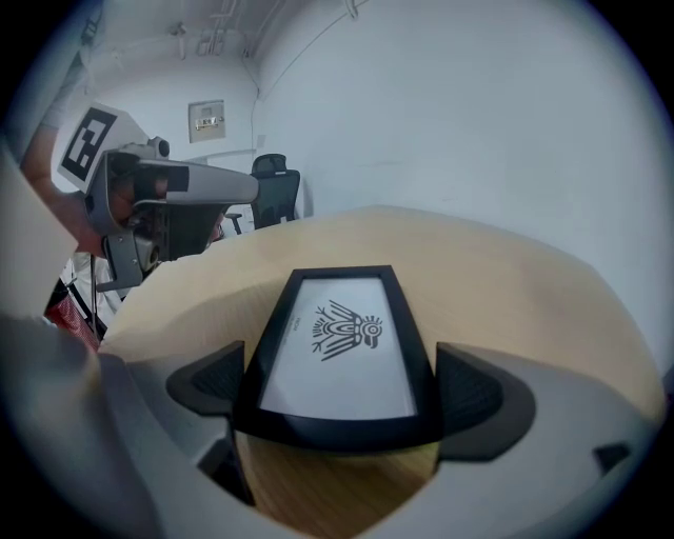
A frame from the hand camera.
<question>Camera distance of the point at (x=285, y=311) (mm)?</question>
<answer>It's roughly 117 millimetres from the lens.</answer>
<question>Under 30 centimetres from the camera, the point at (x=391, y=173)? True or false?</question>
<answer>False</answer>
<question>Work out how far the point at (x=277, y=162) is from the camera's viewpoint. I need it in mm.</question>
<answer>Its depth is about 938 millimetres.</answer>
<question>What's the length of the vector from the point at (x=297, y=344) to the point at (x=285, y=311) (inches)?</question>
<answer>About 1.1 inches, straight-line.</answer>
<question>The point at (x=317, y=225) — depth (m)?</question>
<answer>It's 0.460 metres away.</answer>
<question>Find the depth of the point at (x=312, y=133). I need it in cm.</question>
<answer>Around 90.2 centimetres.</answer>
